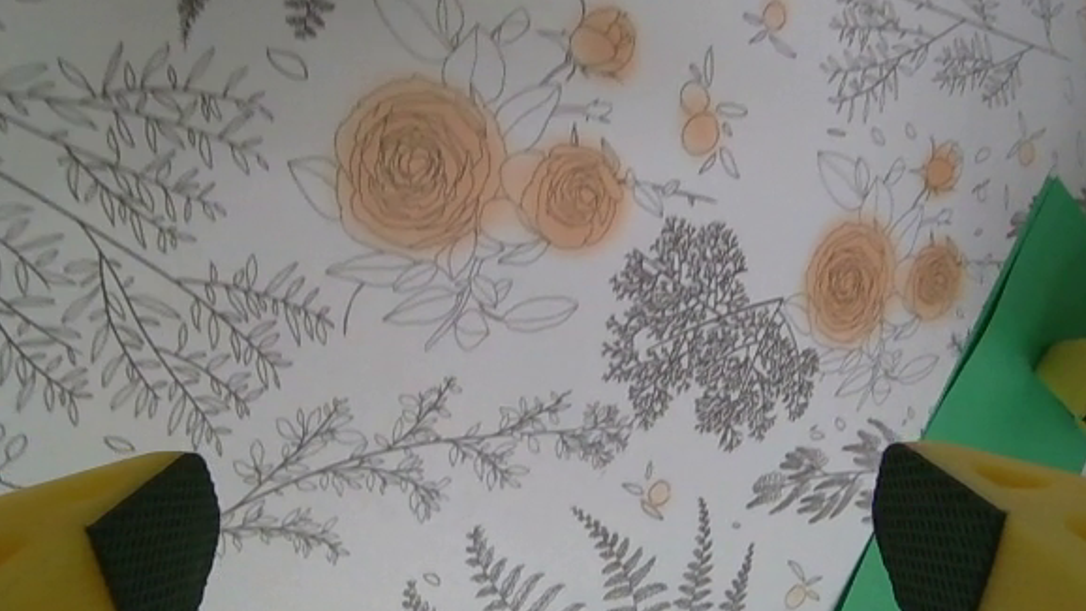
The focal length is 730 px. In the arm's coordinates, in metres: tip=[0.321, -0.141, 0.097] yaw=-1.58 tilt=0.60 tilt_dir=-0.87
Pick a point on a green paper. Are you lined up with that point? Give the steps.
Green paper: at (1058, 290)
Spot straight below the gripper: (374, 340)
Offset right in the picture ≈ 0.270 m
Offset up in the picture ≈ -0.016 m (measured parallel to the ground, though from here the point appears above the landing spot)
Picture right, in the arm's axes = (cos(yaw), sin(yaw)) = (cos(-1.58), sin(-1.58)) = (-0.009, -1.000)
Picture up, in the arm's axes = (-sin(yaw), cos(yaw)) = (1.000, -0.009)
Move = offset right · picture right + offset up · picture up = 0.270 · (-0.009, -1.000) + (-0.016) · (1.000, -0.009) = (-0.018, -0.270) m
Goal = tip + move = (0.321, -0.141) + (-0.018, -0.270) = (0.303, -0.411) m
Length of the move = √((-0.018)² + (-0.270)²) = 0.271 m
Lined up (within 0.02 m)? 0.271 ≥ 0.02, so no
